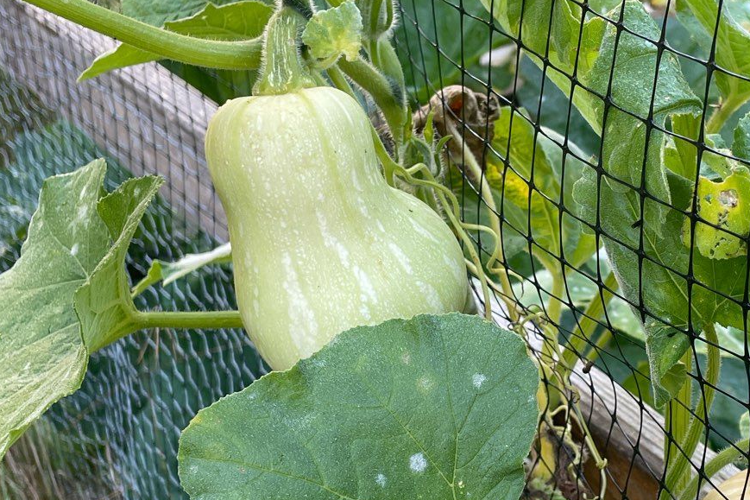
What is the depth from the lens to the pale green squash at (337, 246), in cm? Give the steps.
Opposite edges: (228, 100), (311, 354)
Real size across the view ≈ 13.9 cm
Apparent size = √((311 - 228)² + (354 - 100)²) = 267 px
Focal length ≈ 1370 px
Distance from the camera = focal length · real size / apparent size = 1370 · 13.9 / 267 = 71.3 cm
